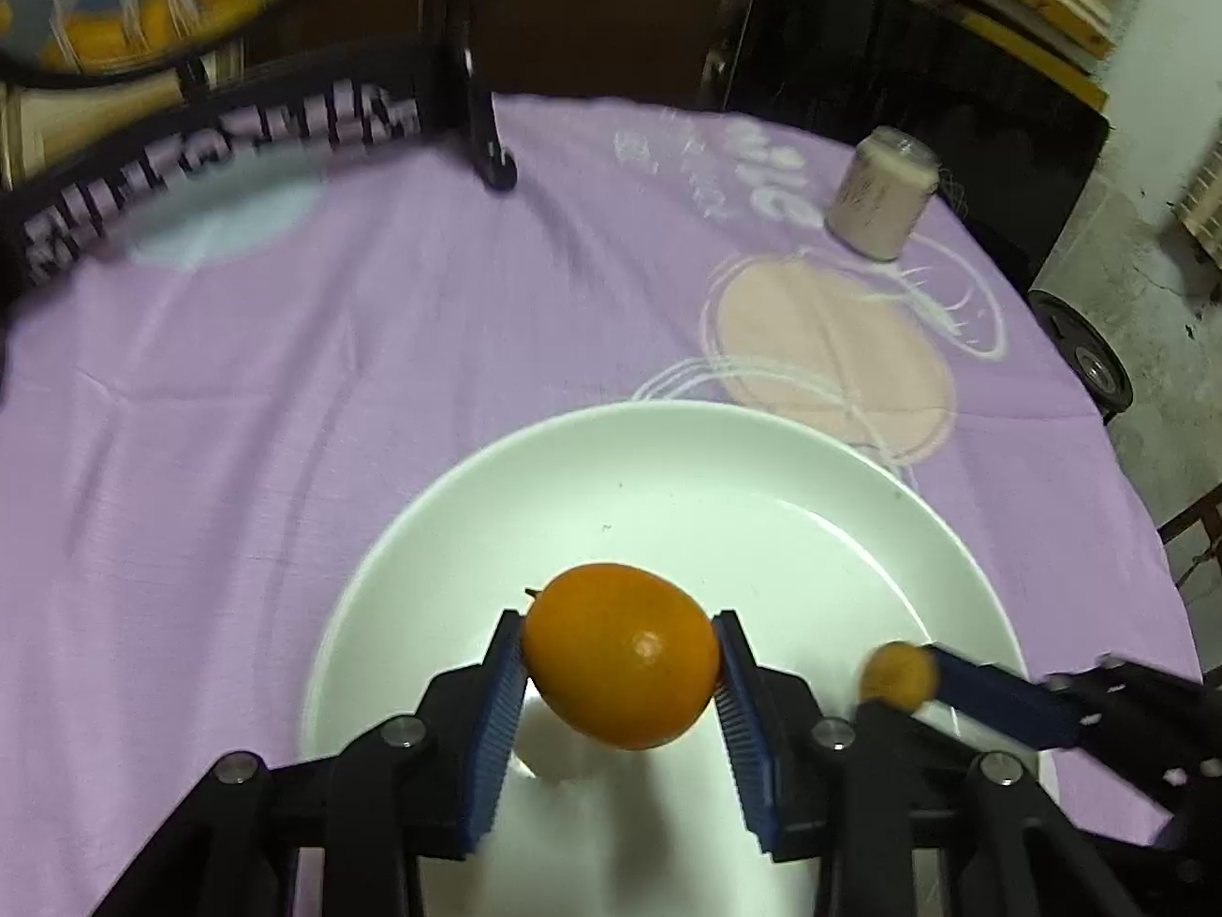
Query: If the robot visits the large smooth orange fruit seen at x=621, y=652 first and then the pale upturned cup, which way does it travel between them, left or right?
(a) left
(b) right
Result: (b) right
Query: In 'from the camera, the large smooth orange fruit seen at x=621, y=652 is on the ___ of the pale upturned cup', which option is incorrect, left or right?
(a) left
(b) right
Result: (b) right
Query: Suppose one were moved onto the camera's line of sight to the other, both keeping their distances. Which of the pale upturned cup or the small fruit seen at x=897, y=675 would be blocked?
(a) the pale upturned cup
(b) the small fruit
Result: (a) the pale upturned cup
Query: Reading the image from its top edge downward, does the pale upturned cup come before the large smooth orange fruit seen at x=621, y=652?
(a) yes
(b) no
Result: (a) yes
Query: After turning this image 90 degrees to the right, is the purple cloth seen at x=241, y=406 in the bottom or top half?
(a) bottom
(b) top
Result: (b) top
